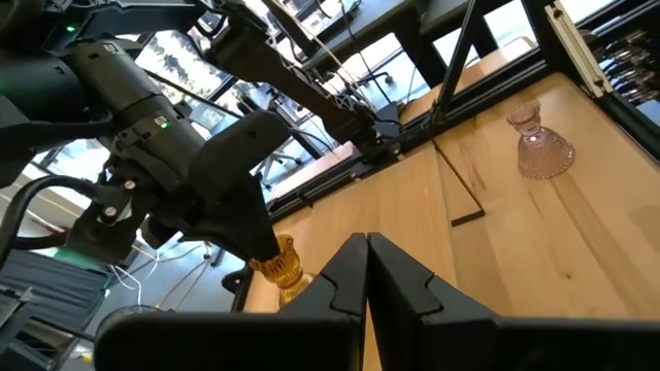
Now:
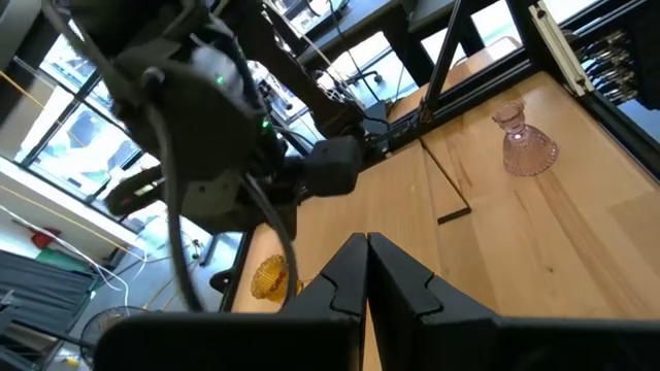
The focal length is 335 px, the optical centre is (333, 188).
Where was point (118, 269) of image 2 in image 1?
[131, 268]
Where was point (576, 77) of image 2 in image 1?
[594, 78]
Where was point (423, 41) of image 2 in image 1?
[435, 42]
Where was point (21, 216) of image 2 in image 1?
[38, 215]
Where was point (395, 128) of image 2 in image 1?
[408, 130]
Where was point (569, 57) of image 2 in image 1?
[587, 57]
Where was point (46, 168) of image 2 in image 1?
[63, 169]
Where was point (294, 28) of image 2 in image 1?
[305, 29]
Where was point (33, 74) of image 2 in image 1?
hidden
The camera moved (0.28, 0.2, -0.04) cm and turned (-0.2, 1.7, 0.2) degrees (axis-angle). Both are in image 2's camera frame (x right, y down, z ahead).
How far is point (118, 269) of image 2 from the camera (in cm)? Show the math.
In image 1: (131, 268)
Lens distortion: small
Without the rotation = (131, 268) rotated by (0.2, -1.7, -0.2) degrees = (118, 269)
Parallax in x = 118 - 118 = 0 px, too small to triangulate
Estimated depth: about 413.0 cm
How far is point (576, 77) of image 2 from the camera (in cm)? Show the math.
In image 1: (594, 78)
Lens distortion: small
Without the rotation = (594, 78) rotated by (0.2, -1.7, -0.2) degrees = (578, 78)
Parallax in x = 578 - 576 = 2 px, too small to triangulate
Estimated depth: about 48.1 cm
